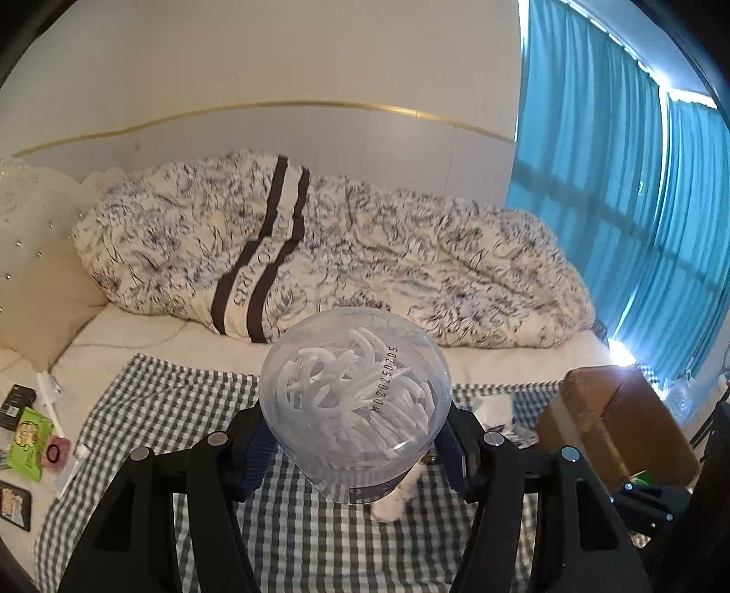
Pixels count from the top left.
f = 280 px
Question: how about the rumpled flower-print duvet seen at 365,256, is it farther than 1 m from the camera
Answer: No.

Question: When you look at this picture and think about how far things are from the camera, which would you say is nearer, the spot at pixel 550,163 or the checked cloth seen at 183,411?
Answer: The checked cloth seen at 183,411.

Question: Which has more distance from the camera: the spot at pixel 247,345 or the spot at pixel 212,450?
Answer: The spot at pixel 247,345.

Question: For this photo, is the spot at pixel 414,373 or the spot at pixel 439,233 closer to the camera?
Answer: The spot at pixel 414,373.

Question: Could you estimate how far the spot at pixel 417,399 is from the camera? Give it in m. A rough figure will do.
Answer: 0.09 m.

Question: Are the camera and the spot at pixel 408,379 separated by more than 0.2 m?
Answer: No.

